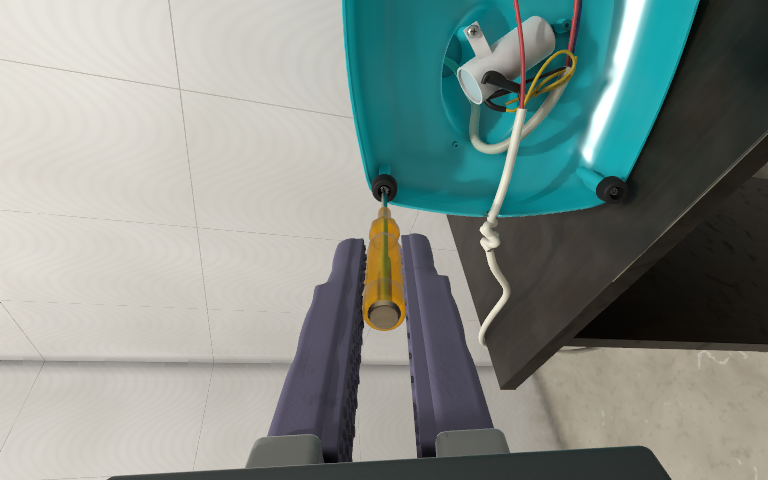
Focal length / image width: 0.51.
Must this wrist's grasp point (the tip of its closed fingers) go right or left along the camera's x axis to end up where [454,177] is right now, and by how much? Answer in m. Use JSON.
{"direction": "right", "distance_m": 0.054}

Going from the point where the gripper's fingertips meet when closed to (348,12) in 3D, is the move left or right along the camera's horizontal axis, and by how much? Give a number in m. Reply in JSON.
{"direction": "left", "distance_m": 0.021}

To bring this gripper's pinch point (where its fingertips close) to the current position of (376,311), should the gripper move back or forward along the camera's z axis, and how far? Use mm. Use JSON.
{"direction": "back", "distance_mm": 40}

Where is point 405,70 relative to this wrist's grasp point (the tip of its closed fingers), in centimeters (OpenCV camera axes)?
(1.5, -12.6, 11.5)

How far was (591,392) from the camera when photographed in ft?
4.073

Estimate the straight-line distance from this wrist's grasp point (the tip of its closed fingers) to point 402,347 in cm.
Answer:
118.7

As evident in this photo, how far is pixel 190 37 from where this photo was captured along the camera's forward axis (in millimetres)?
558

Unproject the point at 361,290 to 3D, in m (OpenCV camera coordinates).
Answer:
(-0.008, 0.017, 0.135)

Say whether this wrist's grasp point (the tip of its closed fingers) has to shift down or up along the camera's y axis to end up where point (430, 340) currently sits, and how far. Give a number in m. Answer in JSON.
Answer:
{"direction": "down", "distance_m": 0.019}

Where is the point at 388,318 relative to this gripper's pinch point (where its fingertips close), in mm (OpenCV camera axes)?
(1, 19, -38)

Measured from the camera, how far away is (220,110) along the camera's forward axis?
64.1 cm

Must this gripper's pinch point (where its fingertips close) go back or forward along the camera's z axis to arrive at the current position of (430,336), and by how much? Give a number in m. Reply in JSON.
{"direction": "back", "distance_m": 0.068}

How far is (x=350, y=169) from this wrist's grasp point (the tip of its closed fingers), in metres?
0.605

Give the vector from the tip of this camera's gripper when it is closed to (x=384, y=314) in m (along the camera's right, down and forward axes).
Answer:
(0.000, 0.018, -0.039)

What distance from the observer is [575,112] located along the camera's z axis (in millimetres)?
294

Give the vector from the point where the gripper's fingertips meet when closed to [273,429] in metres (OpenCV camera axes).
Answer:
(-0.022, 0.031, -0.090)

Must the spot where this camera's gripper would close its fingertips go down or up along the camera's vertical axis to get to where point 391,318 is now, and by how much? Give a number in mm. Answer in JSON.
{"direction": "down", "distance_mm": 19}
